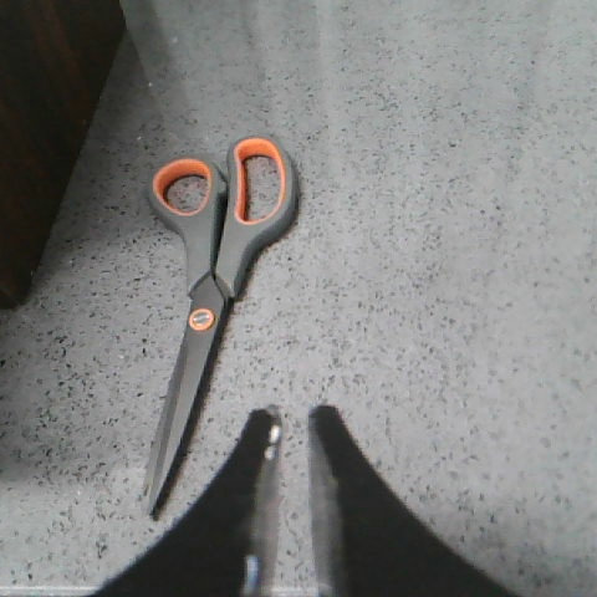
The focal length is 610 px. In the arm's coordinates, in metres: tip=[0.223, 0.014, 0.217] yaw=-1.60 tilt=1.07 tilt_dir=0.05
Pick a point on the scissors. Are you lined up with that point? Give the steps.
Scissors: pixel (208, 292)
Going straight down, the gripper lands at: (348, 595)
Offset right in the image ≈ -0.051 m
Offset up in the image ≈ 0.123 m
Image right, in the arm's axes = (cos(yaw), sin(yaw)) = (cos(-1.60), sin(-1.60)) = (-0.029, -1.000)
Image up, in the arm's axes = (-sin(yaw), cos(yaw)) = (1.000, -0.029)
Move = offset right × image right + offset up × image up = -0.051 × (-0.029, -1.000) + 0.123 × (1.000, -0.029) = (0.124, 0.047) m
Target = tip + move = (0.223, 0.014) + (0.124, 0.047) = (0.347, 0.061) m
Length of the move = √(0.124² + 0.047²) = 0.133 m
Lined up (within 0.02 m)? 0.133 ≥ 0.02, so no
